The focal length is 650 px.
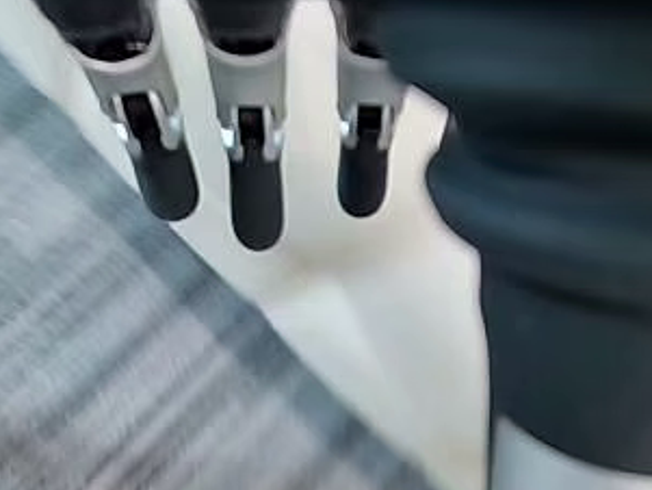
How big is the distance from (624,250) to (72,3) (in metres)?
0.07

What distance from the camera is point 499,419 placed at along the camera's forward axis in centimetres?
7.4

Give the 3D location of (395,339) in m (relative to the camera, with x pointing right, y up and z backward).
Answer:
(0.045, -0.061, -0.418)

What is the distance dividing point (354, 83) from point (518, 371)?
89 millimetres

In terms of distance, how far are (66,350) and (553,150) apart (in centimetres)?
57.4

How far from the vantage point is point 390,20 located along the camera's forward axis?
66 mm

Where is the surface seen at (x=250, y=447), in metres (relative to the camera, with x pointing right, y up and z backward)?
(-0.071, -0.188, -0.587)

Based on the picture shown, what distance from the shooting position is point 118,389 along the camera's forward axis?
570mm

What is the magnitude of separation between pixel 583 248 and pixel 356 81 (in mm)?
90

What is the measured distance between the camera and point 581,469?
66mm

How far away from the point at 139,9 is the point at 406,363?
0.34 meters

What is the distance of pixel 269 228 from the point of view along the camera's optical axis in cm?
22.4

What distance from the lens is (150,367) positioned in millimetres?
583

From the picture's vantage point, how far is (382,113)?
5.99 inches

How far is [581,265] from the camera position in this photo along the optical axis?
0.204ft

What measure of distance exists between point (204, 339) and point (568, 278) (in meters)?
0.56

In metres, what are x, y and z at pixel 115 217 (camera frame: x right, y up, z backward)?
(-0.193, 0.024, -0.610)

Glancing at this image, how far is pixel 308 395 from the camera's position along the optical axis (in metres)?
0.62
